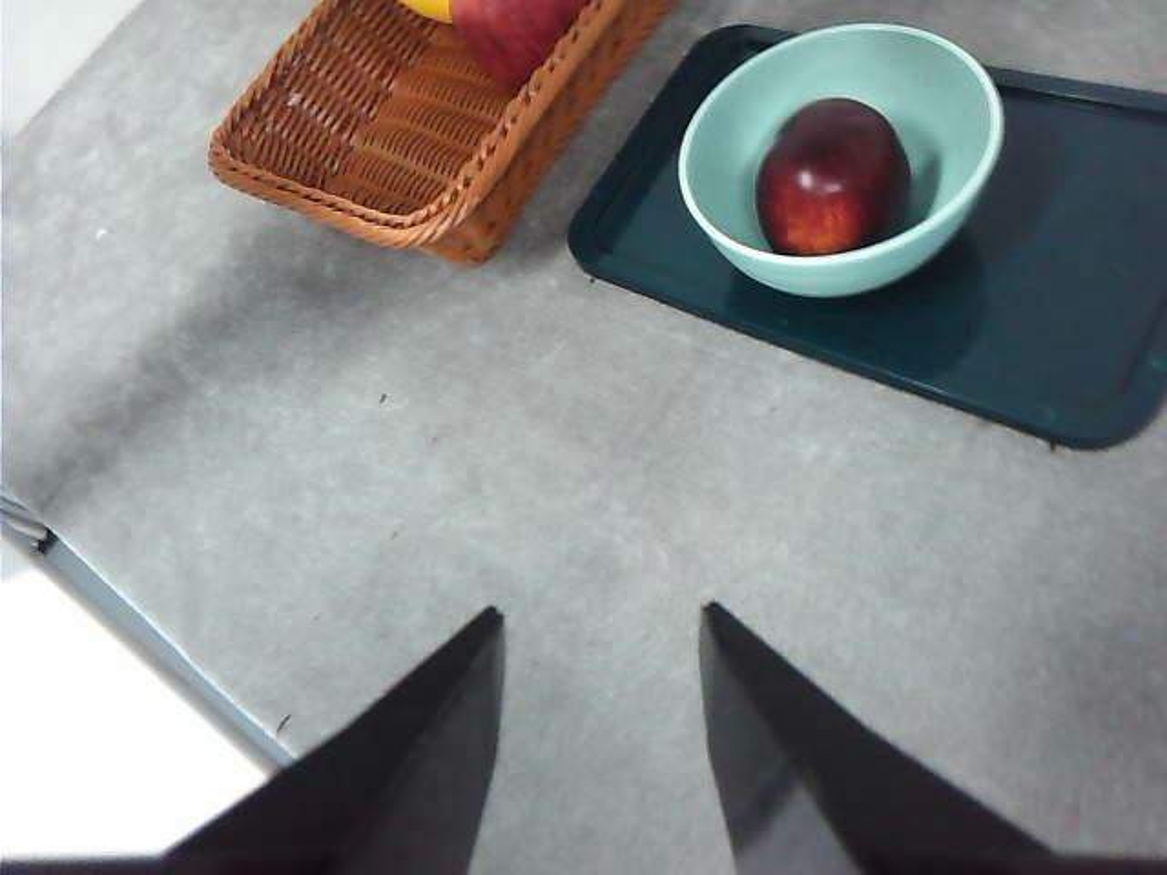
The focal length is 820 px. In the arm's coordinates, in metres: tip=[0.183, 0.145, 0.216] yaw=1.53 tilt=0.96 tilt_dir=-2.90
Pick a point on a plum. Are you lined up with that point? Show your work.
Plum: pixel (834, 177)
Going straight down, the gripper lands at: (808, 798)
Error right in the picture ≈ 0.047 m
Error up in the picture ≈ 0.208 m
Picture right, in the arm's axes = (cos(yaw), sin(yaw)) = (cos(1.53), sin(1.53)) = (0.041, 0.999)
Picture up, in the arm's axes = (-sin(yaw), cos(yaw)) = (-0.999, 0.041)
Move = error right · picture right + error up · picture up = 0.047 · (0.041, 0.999) + 0.208 · (-0.999, 0.041) = (-0.206, 0.055) m
New position = tip + move = (0.183, 0.145) + (-0.206, 0.055) = (-0.023, 0.200) m
Distance to move = √((-0.206)² + 0.055²) = 0.213 m
Lined up (within 0.02 m)? 0.213 ≥ 0.02, so no
